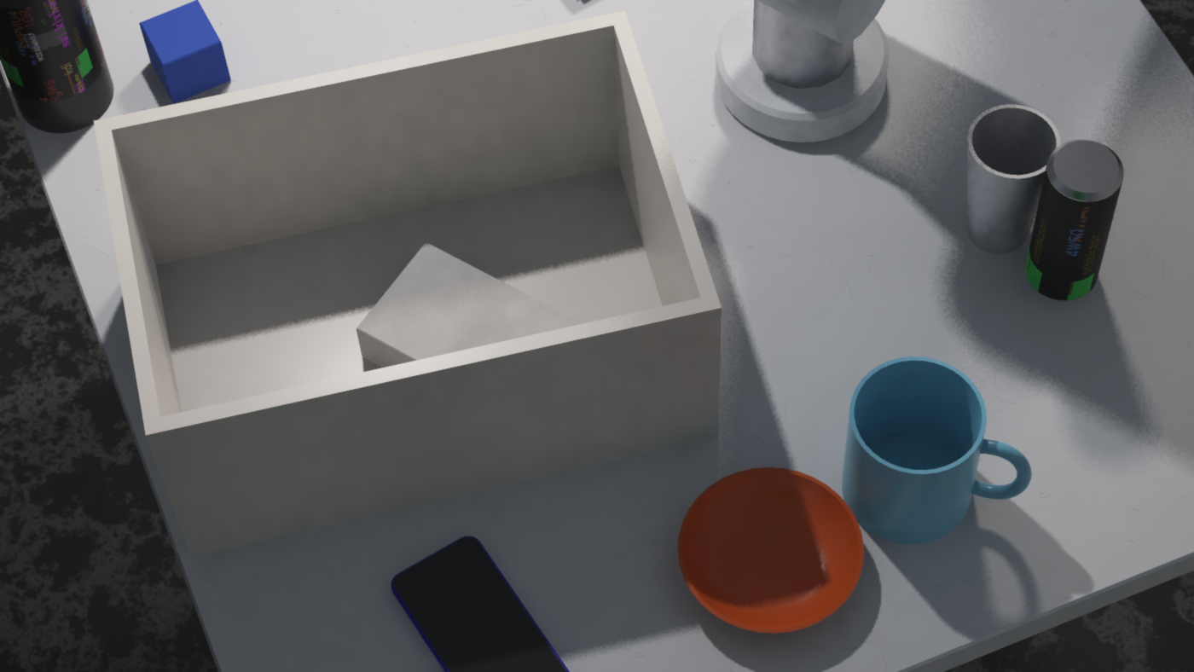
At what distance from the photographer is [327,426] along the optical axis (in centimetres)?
159.9

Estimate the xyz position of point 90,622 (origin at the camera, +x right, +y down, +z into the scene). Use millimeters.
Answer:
(-557, 316, 2686)

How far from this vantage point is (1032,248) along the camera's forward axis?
1768 mm

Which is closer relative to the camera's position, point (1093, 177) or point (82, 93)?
point (1093, 177)

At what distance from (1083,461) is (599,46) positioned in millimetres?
451

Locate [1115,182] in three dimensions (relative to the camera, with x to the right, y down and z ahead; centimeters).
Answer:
(35.7, -10.6, 168.3)

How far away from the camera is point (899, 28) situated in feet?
6.34

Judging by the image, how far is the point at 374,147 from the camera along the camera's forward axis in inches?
69.84

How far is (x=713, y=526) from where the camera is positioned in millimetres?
1689

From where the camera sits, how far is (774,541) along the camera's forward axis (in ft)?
5.54

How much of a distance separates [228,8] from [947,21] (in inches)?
22.68

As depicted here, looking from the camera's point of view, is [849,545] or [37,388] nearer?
[849,545]

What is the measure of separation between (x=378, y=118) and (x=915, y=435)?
1.459 ft

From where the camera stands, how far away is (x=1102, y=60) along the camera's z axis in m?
1.91

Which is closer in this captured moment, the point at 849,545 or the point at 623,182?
the point at 849,545

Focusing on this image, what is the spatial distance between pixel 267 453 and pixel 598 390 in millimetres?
225

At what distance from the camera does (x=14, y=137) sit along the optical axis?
3.05m
